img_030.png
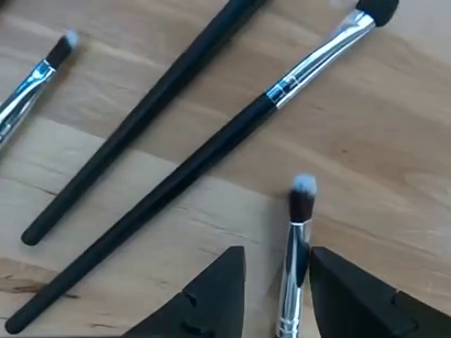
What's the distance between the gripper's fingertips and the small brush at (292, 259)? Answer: about 3 mm
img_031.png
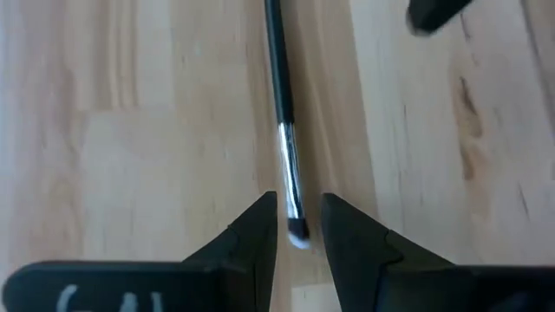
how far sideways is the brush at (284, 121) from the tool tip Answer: left by 8 mm
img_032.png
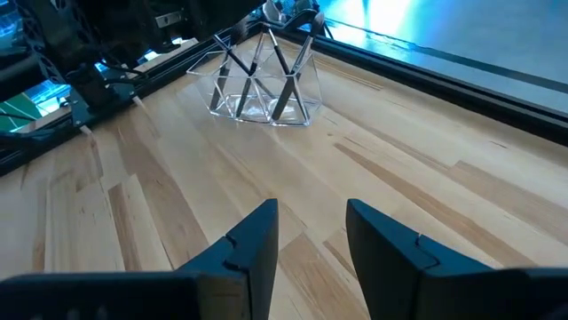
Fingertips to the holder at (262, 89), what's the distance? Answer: about 335 mm
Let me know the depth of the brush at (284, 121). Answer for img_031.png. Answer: about 127 mm
